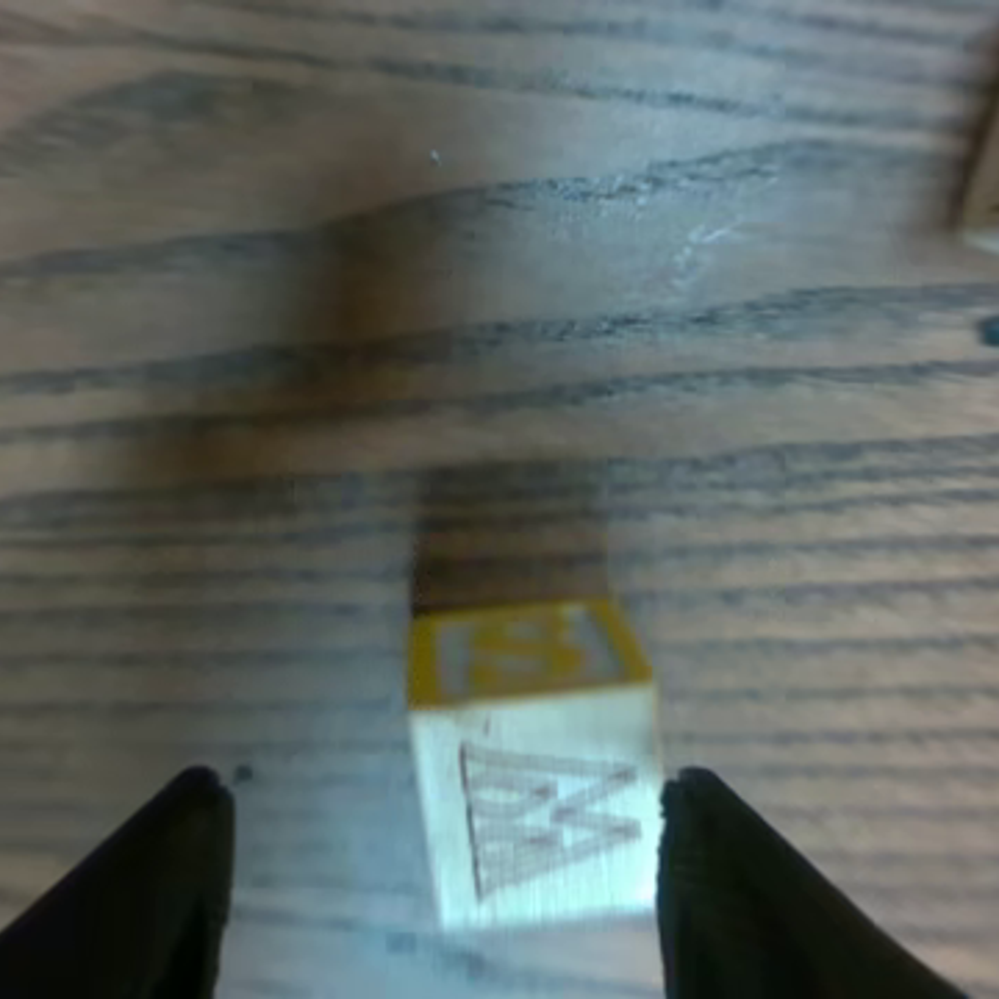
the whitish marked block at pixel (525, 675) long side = 4 cm.
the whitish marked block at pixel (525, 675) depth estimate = 10 cm.
